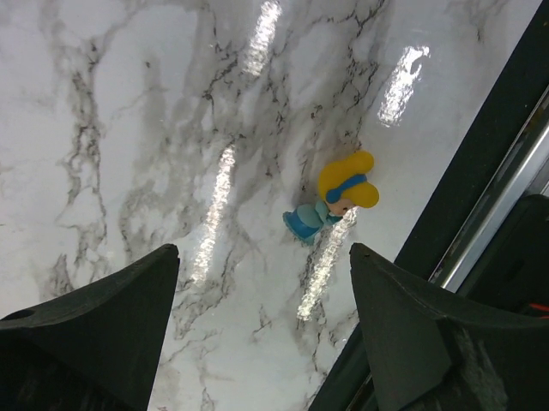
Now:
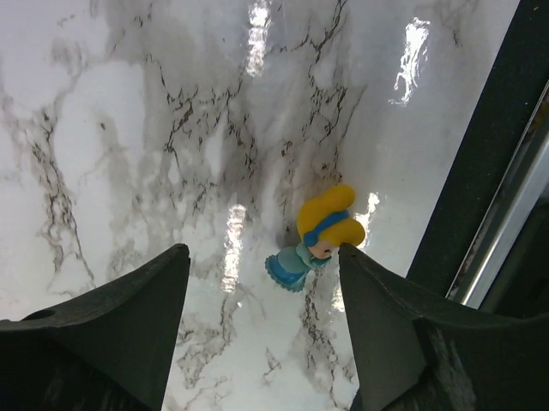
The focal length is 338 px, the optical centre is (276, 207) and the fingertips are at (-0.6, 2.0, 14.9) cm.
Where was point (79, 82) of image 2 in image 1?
[134, 19]
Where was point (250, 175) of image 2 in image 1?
[279, 132]
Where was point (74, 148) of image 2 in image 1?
[114, 82]
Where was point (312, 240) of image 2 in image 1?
[334, 197]
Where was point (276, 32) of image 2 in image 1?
[326, 3]
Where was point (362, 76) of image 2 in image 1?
[394, 56]
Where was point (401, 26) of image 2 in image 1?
[434, 15]
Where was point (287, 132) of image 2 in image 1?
[320, 96]
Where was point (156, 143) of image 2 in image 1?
[196, 89]
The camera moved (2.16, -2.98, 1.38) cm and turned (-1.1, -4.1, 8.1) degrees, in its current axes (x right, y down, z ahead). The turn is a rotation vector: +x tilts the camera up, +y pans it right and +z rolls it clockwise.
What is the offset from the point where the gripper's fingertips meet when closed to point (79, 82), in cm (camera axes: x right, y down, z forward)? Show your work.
Same point in image 1: (134, 19)
Lens distortion: small
Corrected for the turn = (134, 19) rotated by (1.1, 4.1, -8.1) degrees = (136, 36)
Shift in x = 136 - 79 = 57 px
Pixels from centre = 136 - 276 = -140 px
Depth = (focal length * move right - pixels from centre * move ahead) / shift = (338 * 2.16 - (-140) * 1.38) / 57 = (730.08 - (-193.2)) / 57 = 923.28 / 57 = 16.2 cm
Right of the camera: about -9.6 cm
Down from the camera: about -6.1 cm
Offset = (right, down, depth) - fingertips = (-9.6, -6.1, 16.2) - (-0.6, 2.0, 14.9) = (-9.0, -8.1, 1.3) cm
Would closing now pinch that exact spot? no
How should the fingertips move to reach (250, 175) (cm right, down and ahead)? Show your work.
Same point in image 1: (279, 132)
Lens distortion: small
Corrected for the turn = (279, 132) rotated by (1.1, 4.1, -8.1) degrees = (292, 124)
Shift in y = 124 - 175 = -51 px
Pixels from centre = 124 - 207 = -83 px
Depth = (focal length * move down - pixels from centre * move ahead) / shift = (338 * (-2.98) - (-83) * 1.38) / (-51) = (-1007.24 - (-114.54)) / (-51) = -892.7 / (-51) = 17.5 cm
Right of the camera = (x - centre x) * depth / focal length = (250 - 276) * 17.5 / 338 = -1.3 cm
Down from the camera = (y - centre y) * depth / focal length = (175 - 207) * 17.5 / 338 = -1.7 cm
Offset = (right, down, depth) - fingertips = (-1.3, -1.7, 17.5) - (-0.6, 2.0, 14.9) = (-0.7, -3.7, 2.6) cm
Would closing now pinch that exact spot? no
